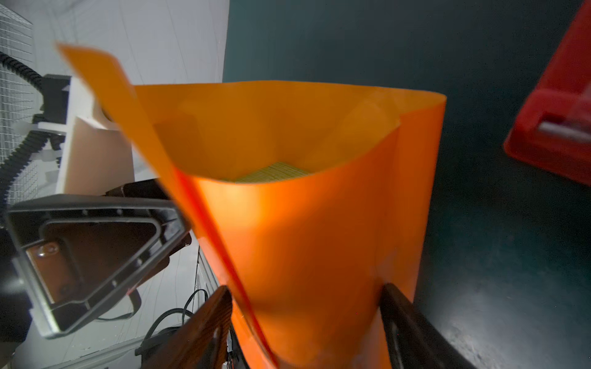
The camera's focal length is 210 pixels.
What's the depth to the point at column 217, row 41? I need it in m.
0.558 m

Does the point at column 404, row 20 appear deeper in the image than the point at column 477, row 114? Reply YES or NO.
YES

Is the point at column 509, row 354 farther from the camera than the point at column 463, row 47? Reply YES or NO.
NO

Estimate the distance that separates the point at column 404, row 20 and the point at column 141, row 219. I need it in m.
0.226 m

